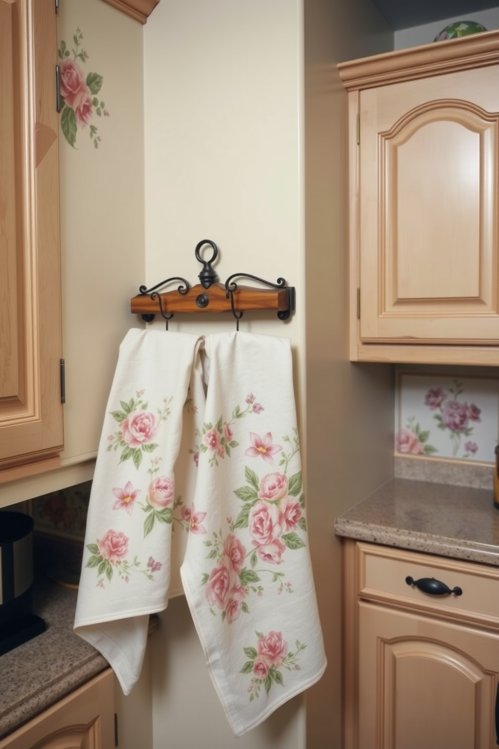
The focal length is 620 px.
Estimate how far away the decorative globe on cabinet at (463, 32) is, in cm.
145.2
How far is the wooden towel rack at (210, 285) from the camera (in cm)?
130.0
